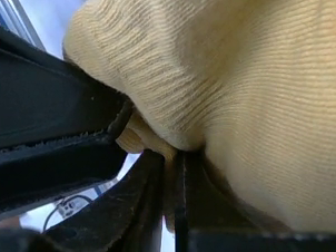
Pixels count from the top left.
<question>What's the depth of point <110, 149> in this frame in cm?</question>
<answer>13</answer>
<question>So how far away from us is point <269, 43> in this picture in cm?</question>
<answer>8</answer>
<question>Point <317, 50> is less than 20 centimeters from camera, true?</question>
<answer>yes</answer>
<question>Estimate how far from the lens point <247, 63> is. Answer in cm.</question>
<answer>9</answer>
